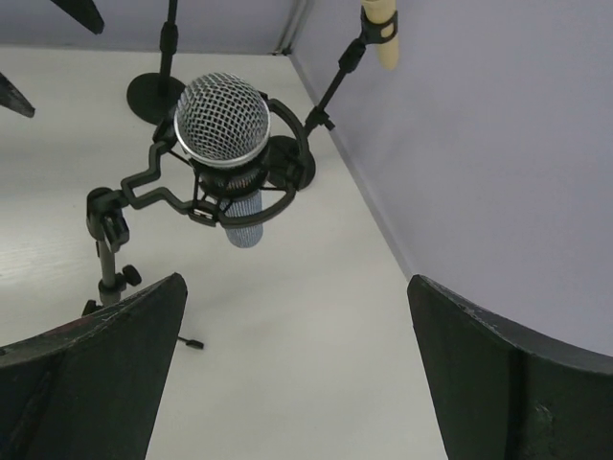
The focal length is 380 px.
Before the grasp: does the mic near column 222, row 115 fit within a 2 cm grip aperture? no
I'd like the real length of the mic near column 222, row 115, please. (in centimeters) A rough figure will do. 8 cm
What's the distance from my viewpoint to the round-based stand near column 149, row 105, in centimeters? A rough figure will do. 61 cm
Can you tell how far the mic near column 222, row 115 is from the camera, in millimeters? 197 mm
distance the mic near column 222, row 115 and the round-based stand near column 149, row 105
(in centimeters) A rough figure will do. 49 cm
